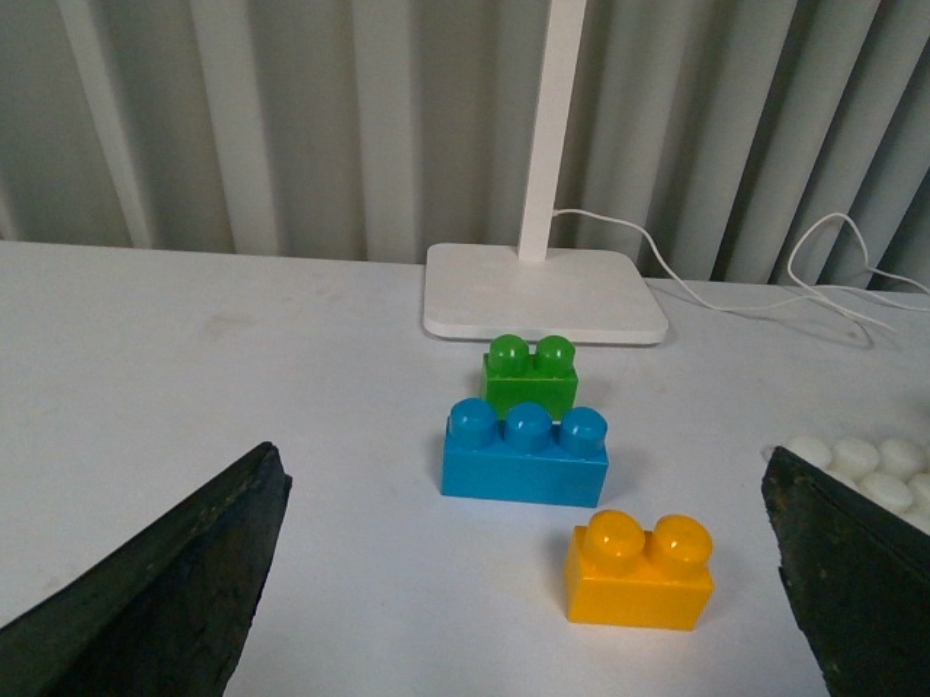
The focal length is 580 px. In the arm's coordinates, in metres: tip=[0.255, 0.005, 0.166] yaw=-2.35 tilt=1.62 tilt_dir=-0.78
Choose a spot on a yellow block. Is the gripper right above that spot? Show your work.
Yellow block: pixel (640, 571)
Where the gripper would land: below the picture
Error right in the picture ≈ 0.077 m
Error up in the picture ≈ 0.111 m
Picture right, in the arm's axes = (cos(yaw), sin(yaw)) = (cos(-2.35), sin(-2.35)) = (-0.703, -0.711)
Picture up, in the arm's axes = (-sin(yaw), cos(yaw)) = (0.711, -0.703)
Move = error right * picture right + error up * picture up = 0.077 * (-0.703, -0.711) + 0.111 * (0.711, -0.703) = (0.025, -0.133) m
Goal = tip + move = (0.255, 0.005) + (0.025, -0.133) = (0.280, -0.128) m
Length of the move = sqrt(0.025^2 + (-0.133)^2) = 0.135 m
Lined up (within 0.02 m)? 0.135 >= 0.02, so no
